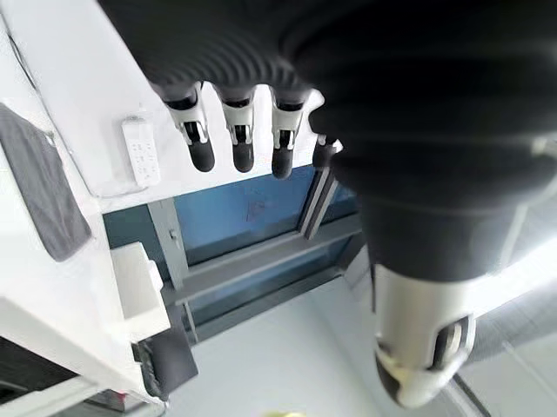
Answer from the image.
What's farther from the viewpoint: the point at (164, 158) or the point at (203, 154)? The point at (164, 158).
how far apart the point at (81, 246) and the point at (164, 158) 46.2 centimetres.
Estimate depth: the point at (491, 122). 4.2 centimetres.
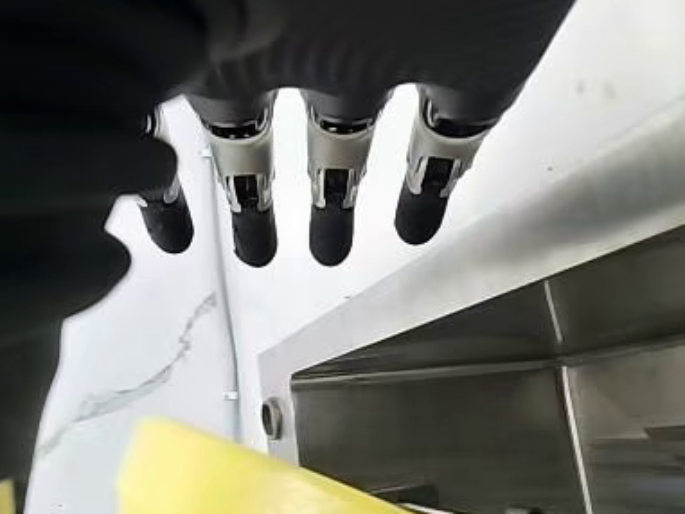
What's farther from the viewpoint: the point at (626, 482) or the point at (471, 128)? The point at (626, 482).
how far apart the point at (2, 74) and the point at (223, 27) 2.6 centimetres.
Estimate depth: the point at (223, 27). 6.5 centimetres.
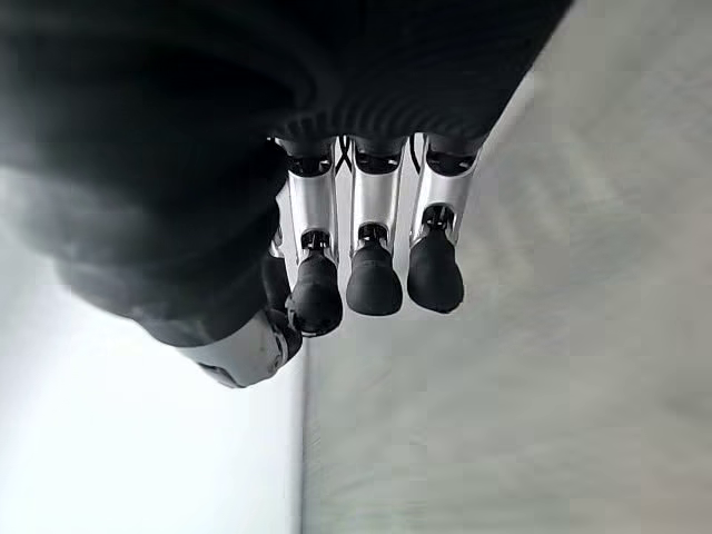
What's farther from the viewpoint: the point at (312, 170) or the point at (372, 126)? The point at (312, 170).
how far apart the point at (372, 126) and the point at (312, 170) 8.3 centimetres.
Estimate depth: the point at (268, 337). 8.9 centimetres.
